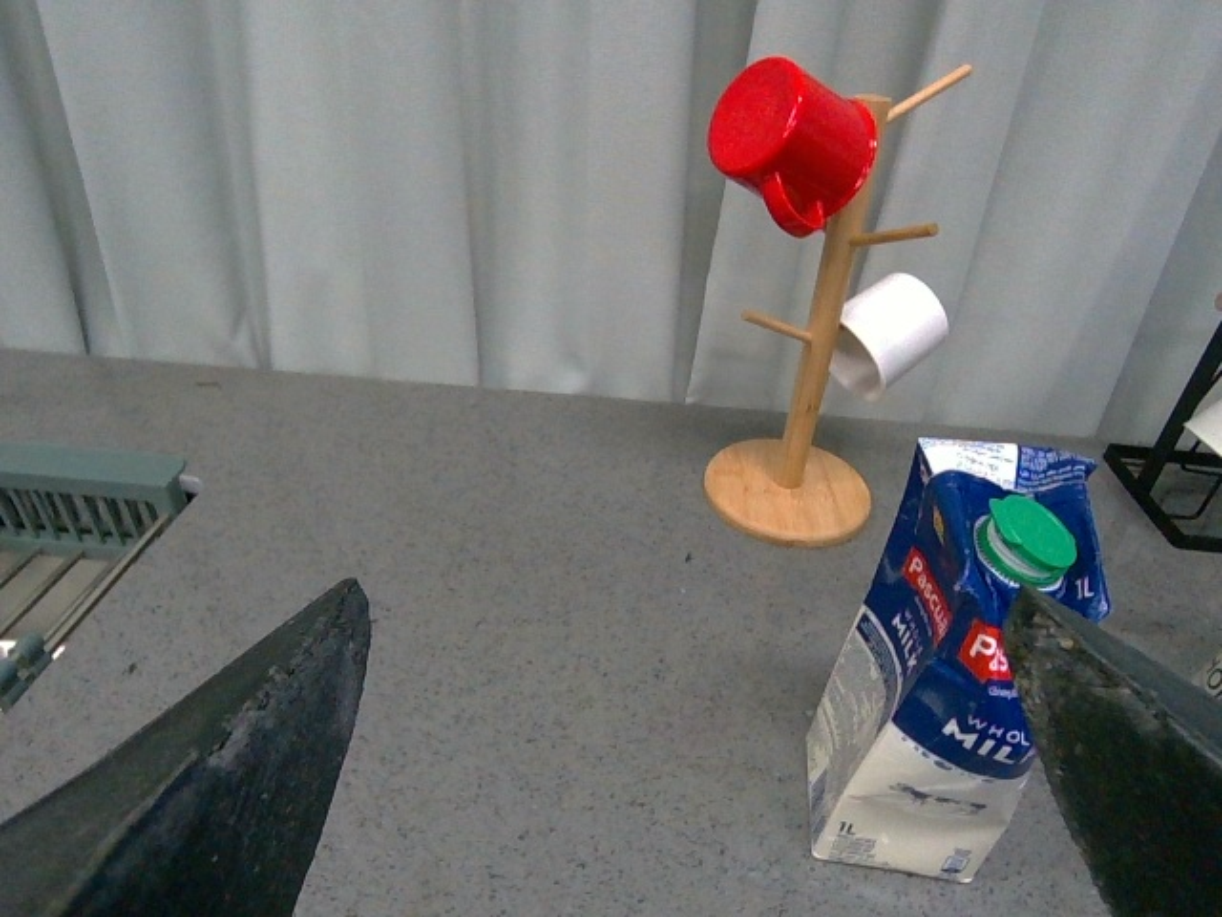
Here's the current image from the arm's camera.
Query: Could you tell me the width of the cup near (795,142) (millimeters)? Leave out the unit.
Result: 92
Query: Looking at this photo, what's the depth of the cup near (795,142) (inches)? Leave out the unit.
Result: 16
